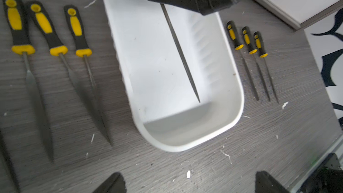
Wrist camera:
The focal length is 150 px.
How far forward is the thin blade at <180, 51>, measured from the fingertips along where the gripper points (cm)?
Approx. 21.0 cm.
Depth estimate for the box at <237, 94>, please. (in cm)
Approx. 23.3 cm.
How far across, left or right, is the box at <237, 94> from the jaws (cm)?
Right: 7.6 cm.
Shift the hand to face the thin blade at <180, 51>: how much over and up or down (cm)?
Left: 1.0 cm / up: 2.7 cm.
